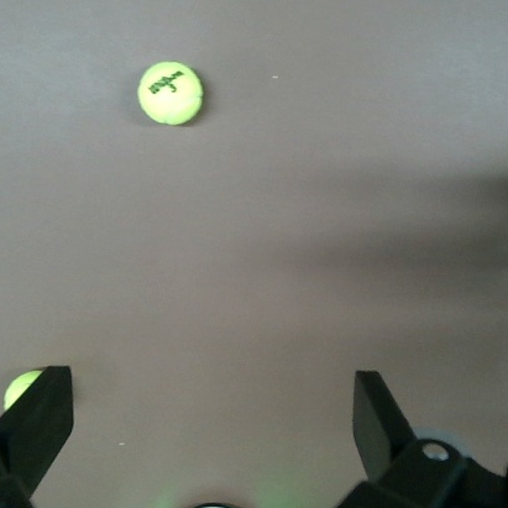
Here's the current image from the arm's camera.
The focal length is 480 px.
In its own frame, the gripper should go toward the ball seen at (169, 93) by 69 millimetres left and 162 millimetres up.
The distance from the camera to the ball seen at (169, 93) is 510 millimetres.
